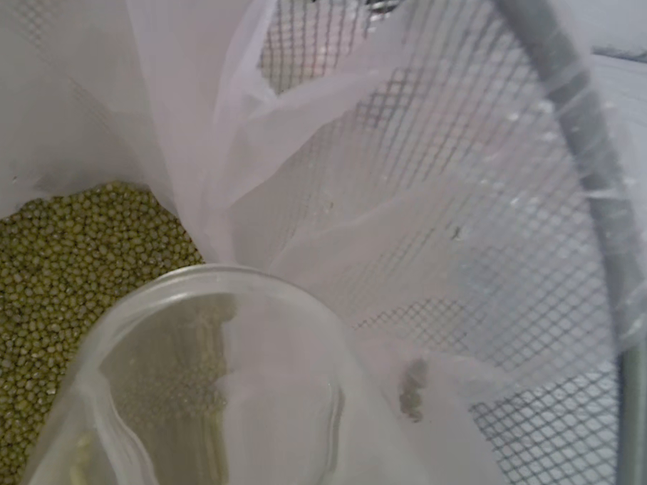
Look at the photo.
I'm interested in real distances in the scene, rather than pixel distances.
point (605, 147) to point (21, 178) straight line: 24.4 cm
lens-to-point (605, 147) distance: 11.0 cm
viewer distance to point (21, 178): 22.9 cm
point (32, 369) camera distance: 22.8 cm
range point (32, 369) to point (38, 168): 10.0 cm
